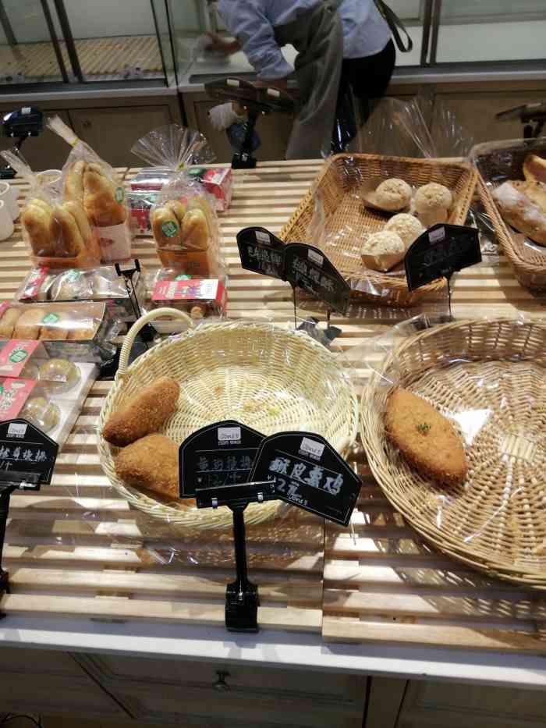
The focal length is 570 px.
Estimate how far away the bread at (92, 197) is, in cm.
111.1
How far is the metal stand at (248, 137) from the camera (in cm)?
138.5
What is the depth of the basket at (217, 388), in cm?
76.7
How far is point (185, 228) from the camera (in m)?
1.04
